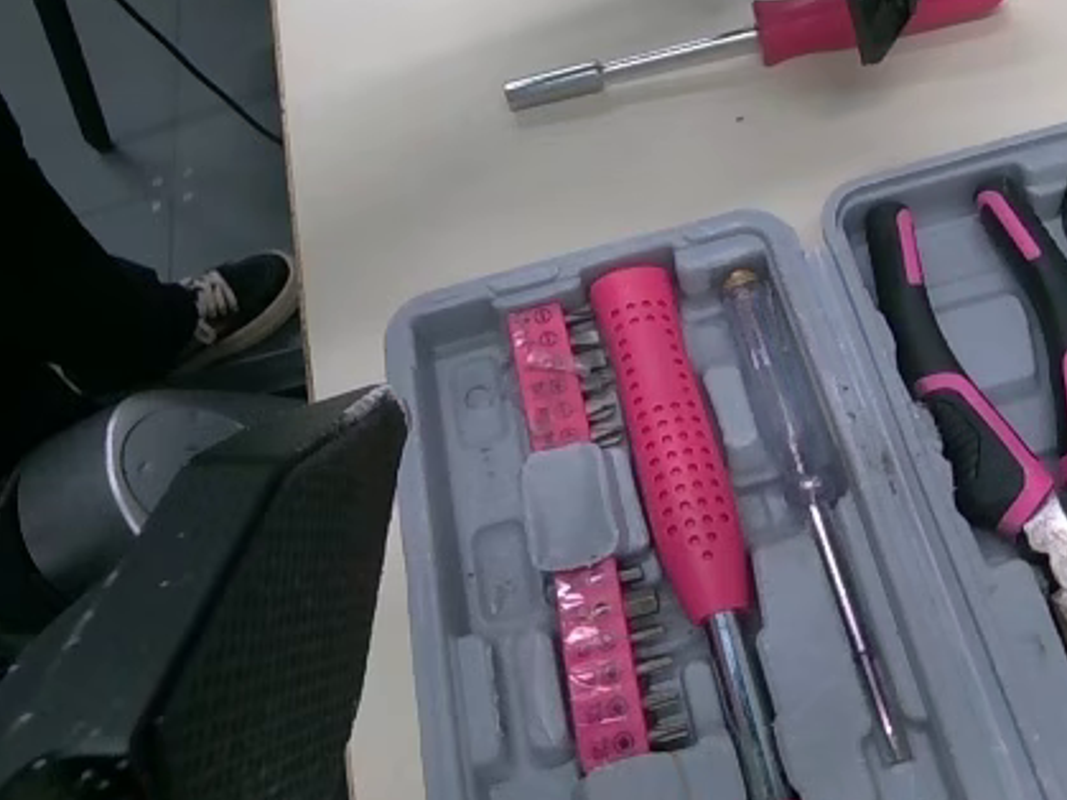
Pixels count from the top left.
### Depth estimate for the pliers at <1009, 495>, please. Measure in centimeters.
23.0 cm

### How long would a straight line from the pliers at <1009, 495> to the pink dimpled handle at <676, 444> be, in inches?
3.1 in

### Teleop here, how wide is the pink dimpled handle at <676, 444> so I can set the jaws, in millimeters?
21 mm

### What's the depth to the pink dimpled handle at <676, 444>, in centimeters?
24.8 cm

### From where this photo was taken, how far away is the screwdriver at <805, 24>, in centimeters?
32.0 cm

